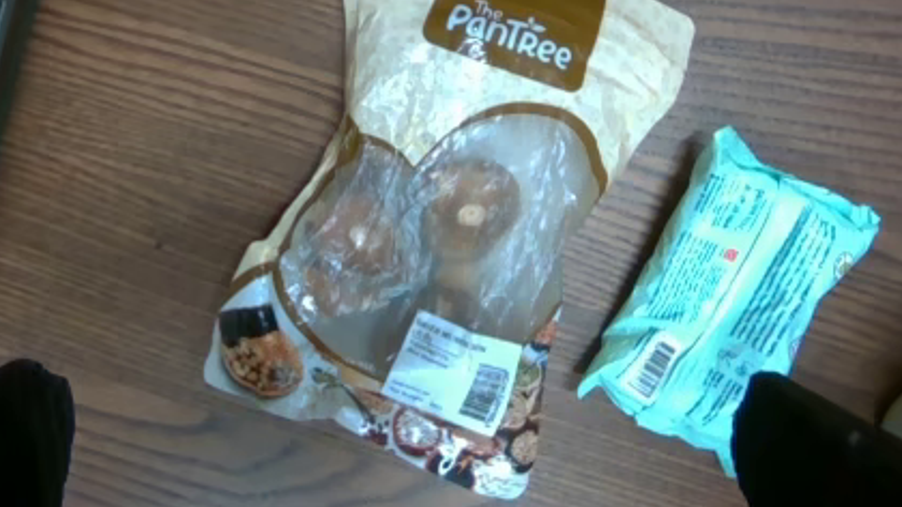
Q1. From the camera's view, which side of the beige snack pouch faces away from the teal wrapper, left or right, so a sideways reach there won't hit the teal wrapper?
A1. left

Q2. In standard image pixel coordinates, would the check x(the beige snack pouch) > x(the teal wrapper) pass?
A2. no

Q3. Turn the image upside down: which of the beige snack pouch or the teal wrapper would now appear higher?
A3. the beige snack pouch

